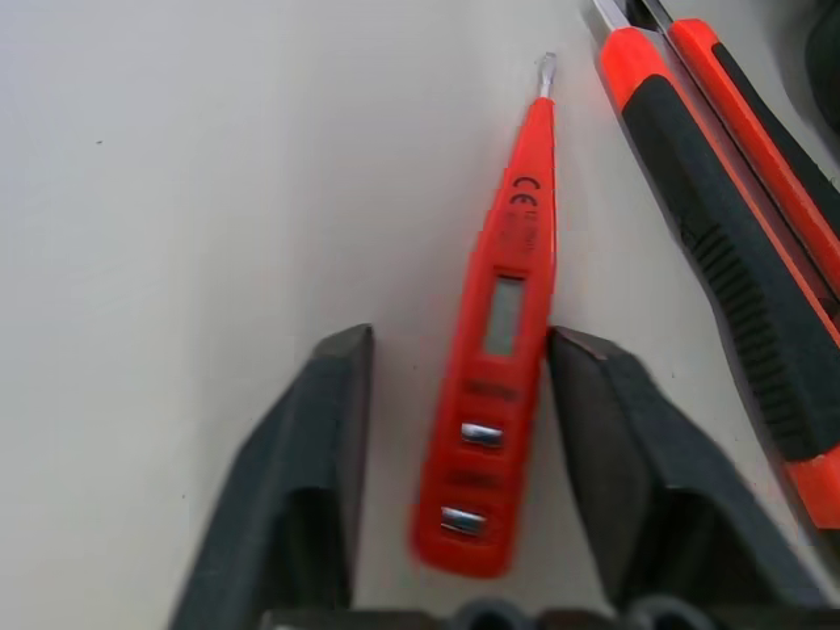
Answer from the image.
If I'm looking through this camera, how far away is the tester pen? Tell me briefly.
Roughly 9.3 cm from the viewpoint.
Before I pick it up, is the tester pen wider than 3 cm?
no
